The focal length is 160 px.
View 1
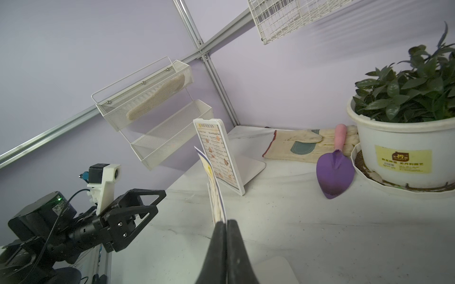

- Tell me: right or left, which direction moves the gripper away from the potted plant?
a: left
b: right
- a
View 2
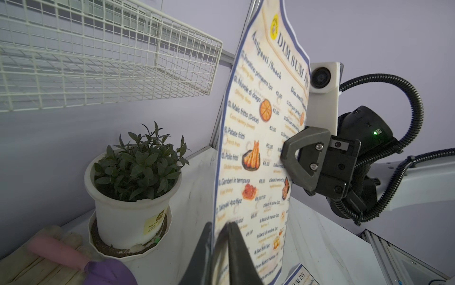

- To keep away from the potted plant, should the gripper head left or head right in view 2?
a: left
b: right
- b
